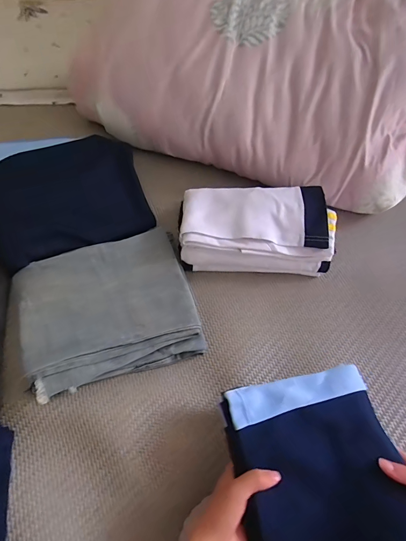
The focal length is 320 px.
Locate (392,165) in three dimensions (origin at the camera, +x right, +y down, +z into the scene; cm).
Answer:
(34.1, -19.0, 57.6)

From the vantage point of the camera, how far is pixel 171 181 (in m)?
0.685

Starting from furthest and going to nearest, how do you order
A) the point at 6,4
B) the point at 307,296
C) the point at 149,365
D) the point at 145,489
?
the point at 6,4
the point at 307,296
the point at 149,365
the point at 145,489

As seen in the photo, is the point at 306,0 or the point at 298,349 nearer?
the point at 298,349

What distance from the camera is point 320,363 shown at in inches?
19.84

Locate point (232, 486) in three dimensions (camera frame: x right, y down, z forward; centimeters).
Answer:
(3.2, 23.3, 34.6)

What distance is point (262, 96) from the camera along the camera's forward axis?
23.05 inches

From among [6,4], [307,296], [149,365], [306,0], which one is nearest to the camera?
[149,365]

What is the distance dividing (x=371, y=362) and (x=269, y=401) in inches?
8.72

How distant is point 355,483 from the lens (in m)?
0.351

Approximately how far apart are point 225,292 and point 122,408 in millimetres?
242

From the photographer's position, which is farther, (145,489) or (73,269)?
(73,269)

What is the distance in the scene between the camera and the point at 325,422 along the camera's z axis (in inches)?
14.80

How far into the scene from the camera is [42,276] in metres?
0.501

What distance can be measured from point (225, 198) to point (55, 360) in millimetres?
363

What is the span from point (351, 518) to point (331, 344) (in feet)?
0.765

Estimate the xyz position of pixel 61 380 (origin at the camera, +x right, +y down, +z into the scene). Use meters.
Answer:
(-0.190, 0.148, 0.430)

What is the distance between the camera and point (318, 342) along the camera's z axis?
519 mm

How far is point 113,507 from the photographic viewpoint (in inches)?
15.85

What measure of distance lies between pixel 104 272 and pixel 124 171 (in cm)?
19.3

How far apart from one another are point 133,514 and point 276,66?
2.405 feet

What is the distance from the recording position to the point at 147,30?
583 millimetres
